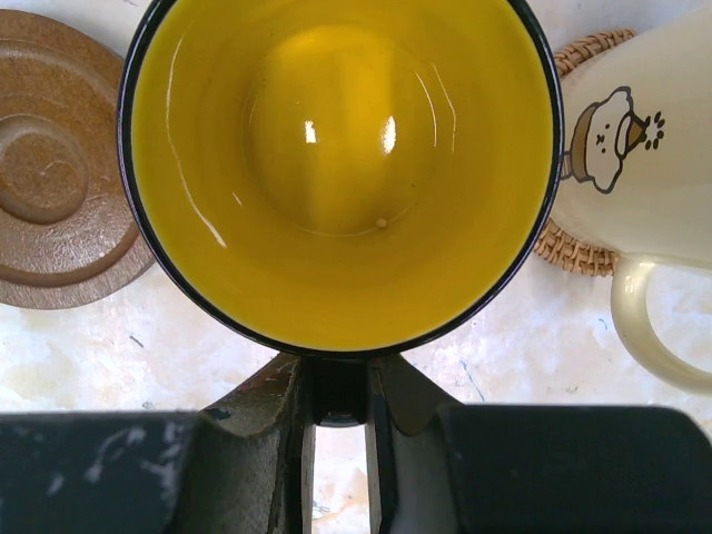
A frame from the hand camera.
### point (220, 503) further than 0.87 inches from cam
Options: Yes | No
Yes

### point (344, 38) further than 2.2 inches from cam
Options: Yes | No
Yes

### point (275, 96) further than 10 inches from cam
Options: No | Yes
No

### point (296, 98) further than 10 inches from cam
Options: Yes | No
No

### point (243, 292) further than 5.9 inches from cam
Options: No | Yes
No

### point (340, 403) further than 2 inches from cam
Options: No | Yes
Yes

### If I'm looking through this camera, how far away is point (630, 267)?
Options: 3.1 inches | 6.5 inches | 1.5 inches
6.5 inches

### How far from point (220, 503) is point (296, 98)?
Options: 8.8 inches | 2.1 inches | 4.2 inches | 18.1 inches
4.2 inches

